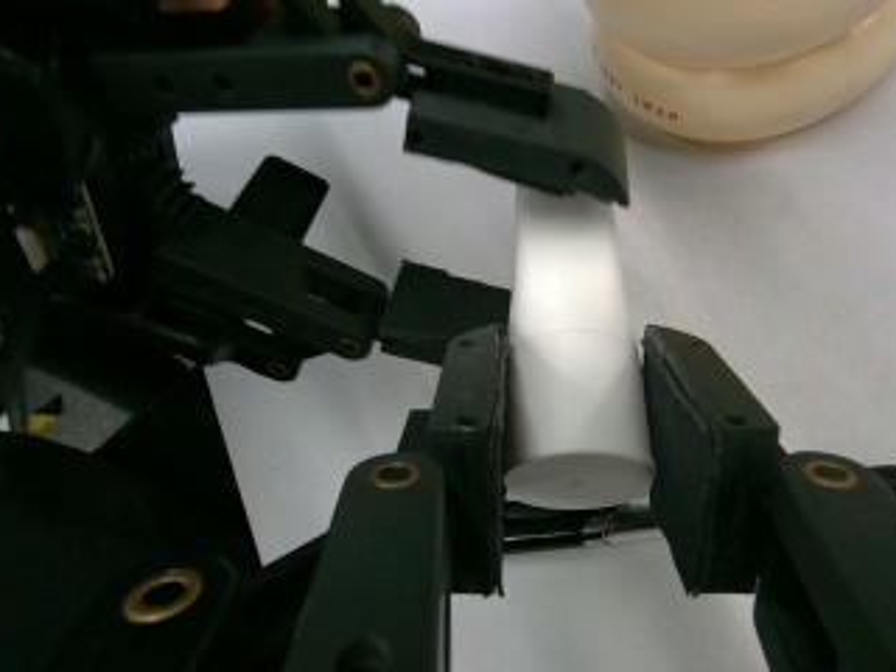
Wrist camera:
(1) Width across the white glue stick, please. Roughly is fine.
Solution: 2 cm
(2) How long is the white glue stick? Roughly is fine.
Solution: 5 cm
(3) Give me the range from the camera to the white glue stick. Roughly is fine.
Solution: 9 cm
